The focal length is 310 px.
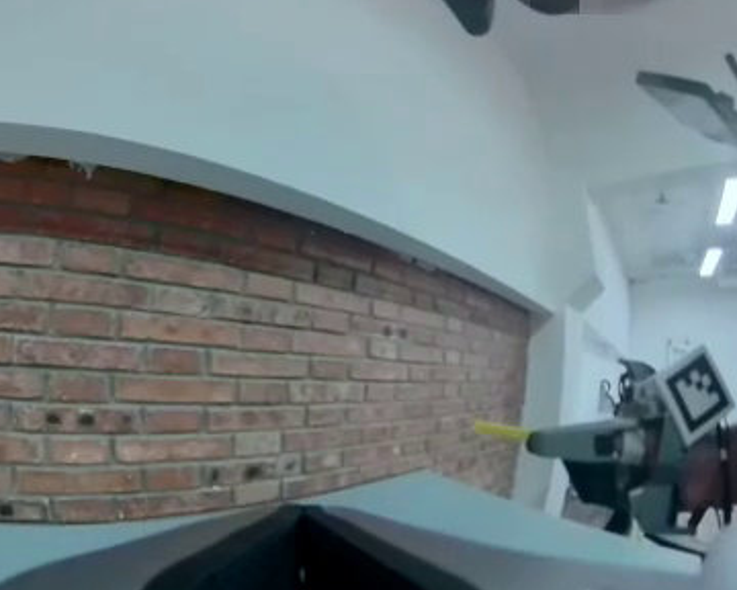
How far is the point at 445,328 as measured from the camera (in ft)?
3.50

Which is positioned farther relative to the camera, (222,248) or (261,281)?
(261,281)

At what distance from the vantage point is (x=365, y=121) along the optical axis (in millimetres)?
713

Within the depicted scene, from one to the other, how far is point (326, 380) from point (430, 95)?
3.000ft

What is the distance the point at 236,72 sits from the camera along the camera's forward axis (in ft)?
1.65

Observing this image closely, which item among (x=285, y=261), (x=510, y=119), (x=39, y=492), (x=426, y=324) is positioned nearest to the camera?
(x=39, y=492)

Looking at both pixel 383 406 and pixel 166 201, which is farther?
pixel 383 406

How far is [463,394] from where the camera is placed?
1121 millimetres

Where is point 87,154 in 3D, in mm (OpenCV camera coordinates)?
(-428, -254, 366)

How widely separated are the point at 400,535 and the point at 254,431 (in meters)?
0.58

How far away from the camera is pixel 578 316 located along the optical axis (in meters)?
1.68

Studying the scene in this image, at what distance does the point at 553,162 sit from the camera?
1750 millimetres

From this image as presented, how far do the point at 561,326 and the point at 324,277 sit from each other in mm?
1361

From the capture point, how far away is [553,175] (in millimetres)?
1736

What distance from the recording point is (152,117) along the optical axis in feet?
1.29

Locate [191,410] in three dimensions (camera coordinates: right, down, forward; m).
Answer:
(-0.324, 0.208, 0.484)

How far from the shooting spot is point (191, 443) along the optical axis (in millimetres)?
471

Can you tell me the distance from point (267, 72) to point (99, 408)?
703 millimetres

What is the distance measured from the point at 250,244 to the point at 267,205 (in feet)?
0.28

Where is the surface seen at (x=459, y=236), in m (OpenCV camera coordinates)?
(0.261, -0.169, 0.918)

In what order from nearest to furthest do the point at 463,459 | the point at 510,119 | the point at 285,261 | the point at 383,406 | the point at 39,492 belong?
the point at 39,492 < the point at 285,261 < the point at 383,406 < the point at 463,459 < the point at 510,119

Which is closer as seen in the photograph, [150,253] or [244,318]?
[150,253]

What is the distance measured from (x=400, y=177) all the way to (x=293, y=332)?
44.9 cm
